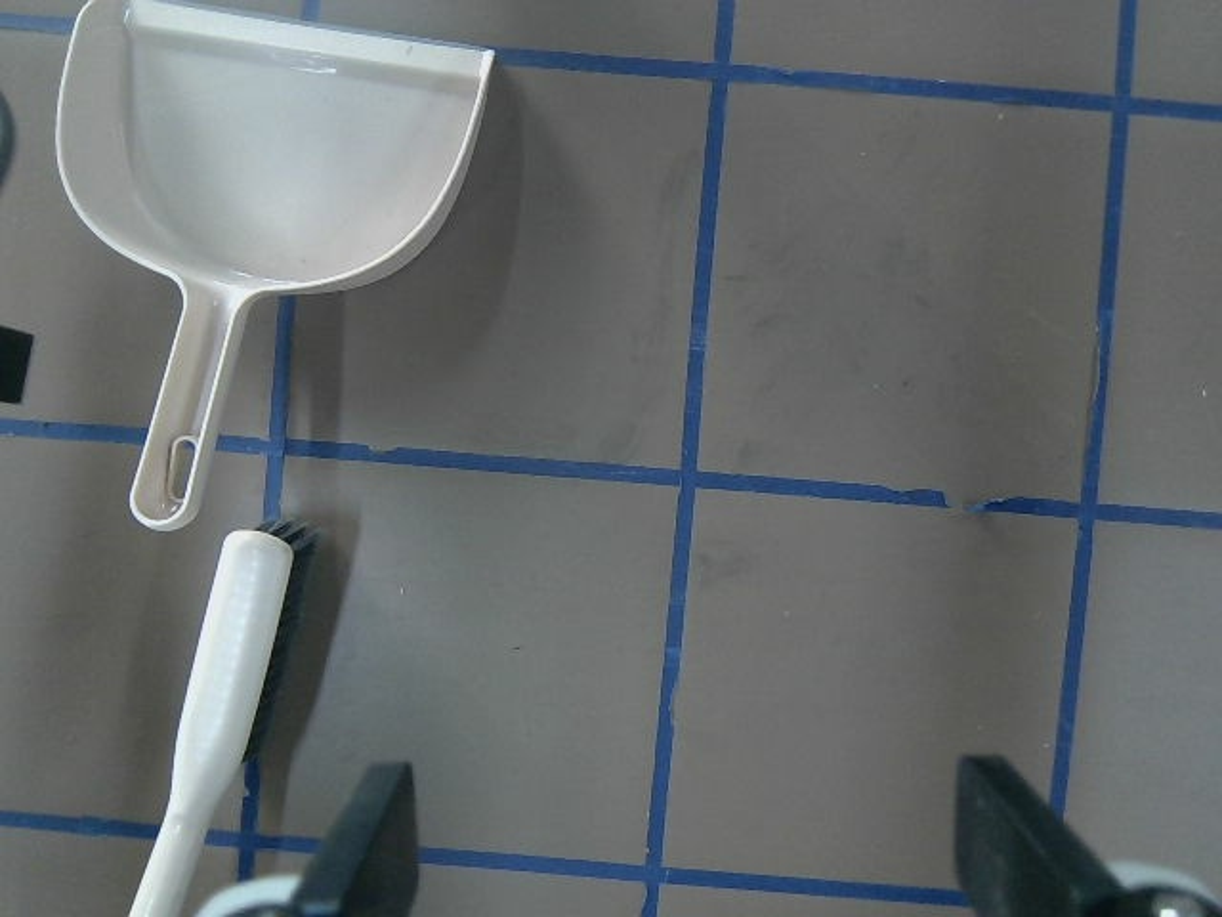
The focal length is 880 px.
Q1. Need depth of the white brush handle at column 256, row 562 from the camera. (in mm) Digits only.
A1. 466

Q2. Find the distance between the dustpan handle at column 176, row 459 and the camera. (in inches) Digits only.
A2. 18.1

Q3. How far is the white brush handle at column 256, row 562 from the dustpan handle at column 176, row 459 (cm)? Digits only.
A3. 6.8

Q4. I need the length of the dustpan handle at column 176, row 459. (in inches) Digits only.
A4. 4.9

